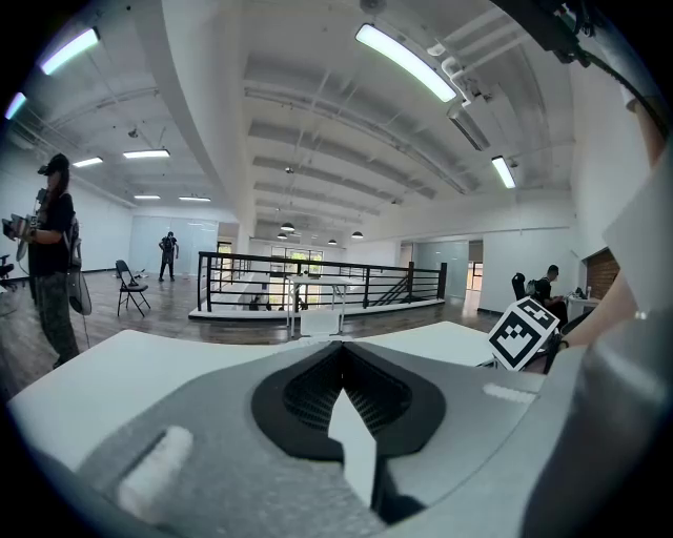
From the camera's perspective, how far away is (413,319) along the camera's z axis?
2.808 m

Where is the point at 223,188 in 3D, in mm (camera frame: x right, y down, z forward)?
(-1965, -1325, 2219)

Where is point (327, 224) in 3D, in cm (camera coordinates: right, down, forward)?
(-41.3, -162.3, 608.0)

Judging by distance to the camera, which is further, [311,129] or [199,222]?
[199,222]

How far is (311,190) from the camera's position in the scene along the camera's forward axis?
5247mm

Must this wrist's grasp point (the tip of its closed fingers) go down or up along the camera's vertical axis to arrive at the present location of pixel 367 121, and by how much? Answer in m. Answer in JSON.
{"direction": "up", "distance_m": 2.335}

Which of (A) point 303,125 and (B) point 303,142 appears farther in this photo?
(B) point 303,142

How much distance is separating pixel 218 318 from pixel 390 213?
6.151 meters

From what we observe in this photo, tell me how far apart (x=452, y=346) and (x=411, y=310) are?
338.4 centimetres

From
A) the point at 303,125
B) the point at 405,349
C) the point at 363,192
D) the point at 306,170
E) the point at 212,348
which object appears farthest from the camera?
the point at 363,192

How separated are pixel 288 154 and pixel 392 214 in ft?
13.761

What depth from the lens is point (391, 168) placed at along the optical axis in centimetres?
362.9

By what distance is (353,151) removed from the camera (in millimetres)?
3156

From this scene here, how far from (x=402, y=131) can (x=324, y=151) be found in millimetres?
1649

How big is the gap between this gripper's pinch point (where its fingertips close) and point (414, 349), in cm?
41.4

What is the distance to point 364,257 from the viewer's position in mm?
6078

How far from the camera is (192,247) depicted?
4275mm

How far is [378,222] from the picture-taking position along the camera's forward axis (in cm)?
618.0

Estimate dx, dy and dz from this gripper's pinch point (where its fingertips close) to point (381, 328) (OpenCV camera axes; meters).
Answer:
(0.678, 0.949, 2.276)

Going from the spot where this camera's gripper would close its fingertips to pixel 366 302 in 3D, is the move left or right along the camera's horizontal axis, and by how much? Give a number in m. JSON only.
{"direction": "right", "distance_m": 0.555}

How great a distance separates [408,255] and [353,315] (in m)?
3.703

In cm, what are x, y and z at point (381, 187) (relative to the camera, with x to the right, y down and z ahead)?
(140.7, -256.2, 479.2)

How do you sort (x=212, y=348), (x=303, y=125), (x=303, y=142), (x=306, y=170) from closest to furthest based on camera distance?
(x=212, y=348), (x=303, y=125), (x=303, y=142), (x=306, y=170)

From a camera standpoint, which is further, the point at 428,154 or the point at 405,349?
the point at 428,154

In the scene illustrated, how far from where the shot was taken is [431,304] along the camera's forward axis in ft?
12.985

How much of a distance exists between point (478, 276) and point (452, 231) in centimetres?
212.4

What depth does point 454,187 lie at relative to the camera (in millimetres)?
3352
